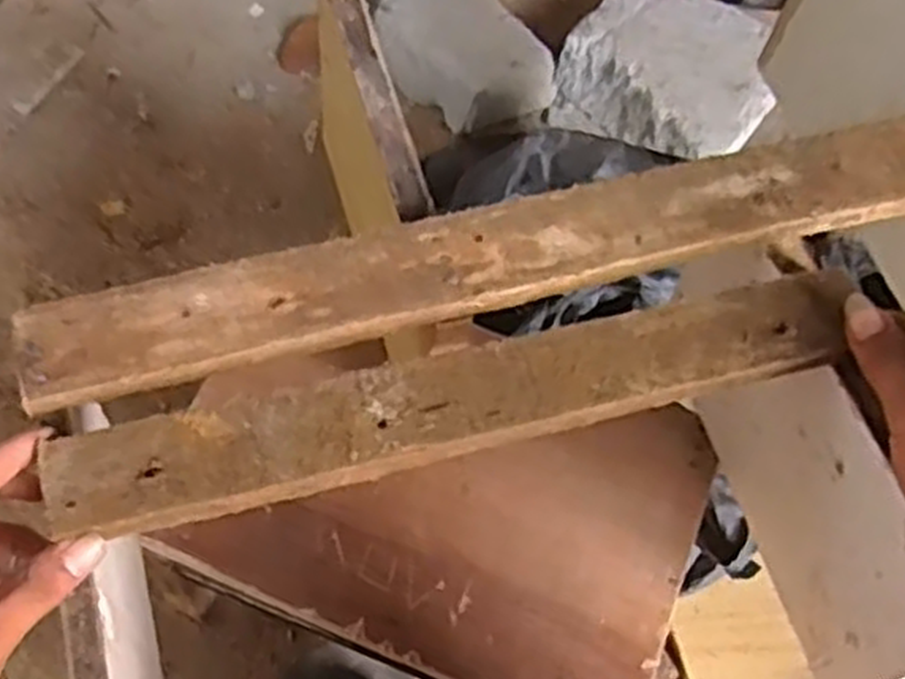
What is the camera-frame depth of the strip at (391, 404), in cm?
42.2
